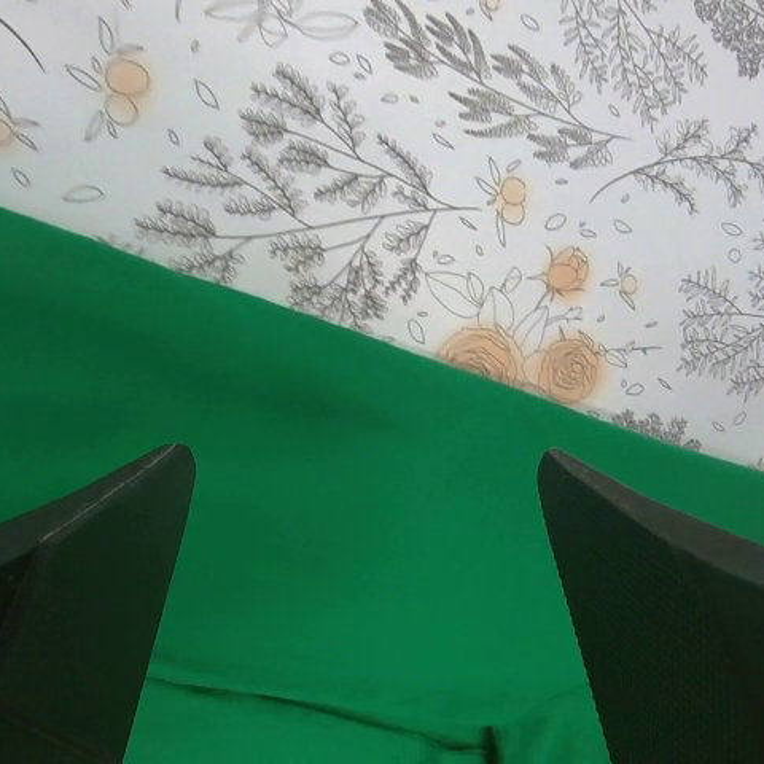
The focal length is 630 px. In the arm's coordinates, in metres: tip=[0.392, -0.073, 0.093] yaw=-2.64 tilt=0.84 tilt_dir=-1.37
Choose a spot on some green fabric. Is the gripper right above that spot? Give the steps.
Green fabric: pixel (366, 573)
Spot straight below the gripper: (299, 421)
Gap right in the picture ≈ 0.025 m
Gap up in the picture ≈ -0.058 m
Picture right, in the arm's axes = (cos(yaw), sin(yaw)) = (cos(-2.64), sin(-2.64)) = (-0.877, -0.481)
Picture up, in the arm's axes = (-sin(yaw), cos(yaw)) = (0.481, -0.877)
Move = gap right * picture right + gap up * picture up = 0.025 * (-0.877, -0.481) + (-0.058) * (0.481, -0.877) = (-0.050, 0.039) m
New position = tip + move = (0.392, -0.073) + (-0.050, 0.039) = (0.342, -0.034) m
Length of the move = sqrt((-0.050)^2 + 0.039^2) = 0.063 m
Lined up (within 0.02 m)? 0.063 >= 0.02, so no
